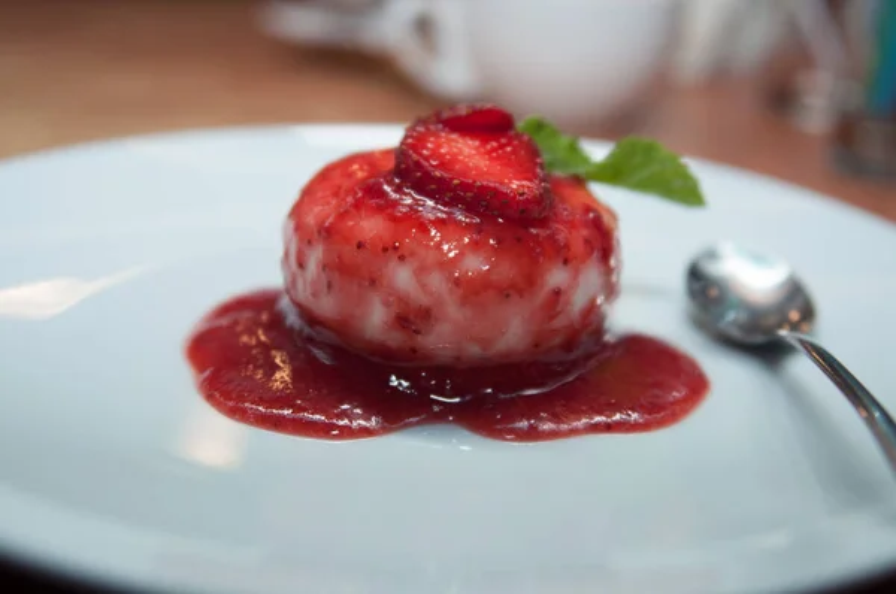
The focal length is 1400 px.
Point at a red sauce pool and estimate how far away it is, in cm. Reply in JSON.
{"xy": [411, 397], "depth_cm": 27.9}
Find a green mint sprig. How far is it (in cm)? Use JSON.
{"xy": [617, 164], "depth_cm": 31.1}
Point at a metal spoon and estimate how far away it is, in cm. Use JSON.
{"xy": [774, 315], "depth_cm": 30.7}
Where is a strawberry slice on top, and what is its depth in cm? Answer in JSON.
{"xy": [475, 163], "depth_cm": 28.5}
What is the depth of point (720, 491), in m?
0.250
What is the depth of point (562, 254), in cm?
28.4
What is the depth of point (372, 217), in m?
0.282
